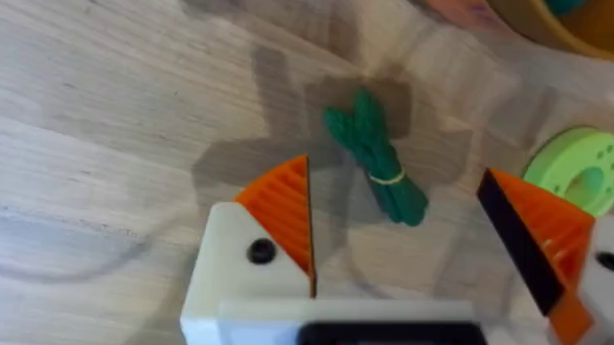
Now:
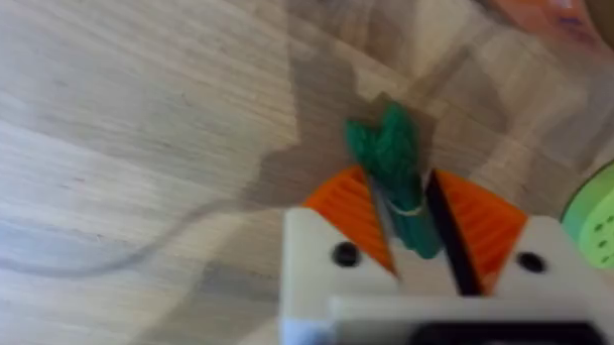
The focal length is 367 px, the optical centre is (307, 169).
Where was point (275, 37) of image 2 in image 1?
[252, 40]
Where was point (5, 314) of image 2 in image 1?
[16, 307]
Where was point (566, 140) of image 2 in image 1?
[509, 120]
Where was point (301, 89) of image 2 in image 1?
[277, 83]
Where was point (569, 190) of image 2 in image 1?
[519, 165]
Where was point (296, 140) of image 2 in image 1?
[276, 128]
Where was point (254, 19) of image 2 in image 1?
[233, 25]
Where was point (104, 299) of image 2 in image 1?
[108, 288]
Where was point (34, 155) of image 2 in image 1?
[46, 151]
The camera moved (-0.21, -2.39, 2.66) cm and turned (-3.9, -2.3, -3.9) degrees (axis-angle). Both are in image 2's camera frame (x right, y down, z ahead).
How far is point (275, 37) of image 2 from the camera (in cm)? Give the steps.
Match in image 1: (252, 40)
Lens distortion: small
With the camera's turn undone = (252, 40) rotated by (3.9, 2.3, 3.9) degrees = (276, 9)
Parallax in y = 9 - 37 = -28 px
Pixels from centre = 9 - 169 = -160 px
Depth = (focal length * move down - pixels from centre * move ahead) / parallax = (367 * (-2.39) - (-160) * 2.66) / (-28) = (-877.13 - (-425.6)) / (-28) = -451.53 / (-28) = 16.1 cm
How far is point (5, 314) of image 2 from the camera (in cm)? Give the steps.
Match in image 1: (16, 307)
Lens distortion: small
With the camera's turn undone = (16, 307) rotated by (3.9, 2.3, 3.9) degrees = (38, 257)
Parallax in y = 257 - 314 = -57 px
Pixels from centre = 257 - 169 = 88 px
Depth = (focal length * move down - pixels from centre * move ahead) / parallax = (367 * (-2.39) - 88 * 2.66) / (-57) = (-877.13 - 234.08) / (-57) = -1111.21 / (-57) = 19.5 cm
